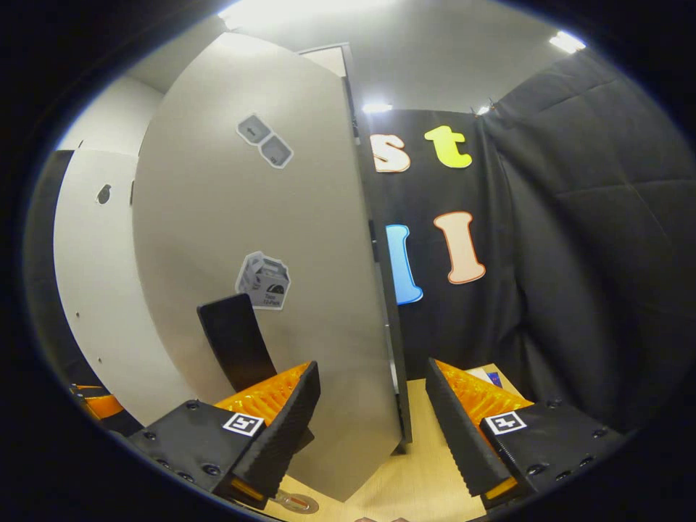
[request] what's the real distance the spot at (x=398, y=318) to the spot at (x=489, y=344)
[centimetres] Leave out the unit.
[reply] 79.2
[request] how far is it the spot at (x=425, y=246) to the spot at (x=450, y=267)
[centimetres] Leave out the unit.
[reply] 13.6
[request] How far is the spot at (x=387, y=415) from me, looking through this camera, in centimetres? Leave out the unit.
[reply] 30.2
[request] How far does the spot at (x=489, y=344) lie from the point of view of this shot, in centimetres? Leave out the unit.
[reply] 78.9
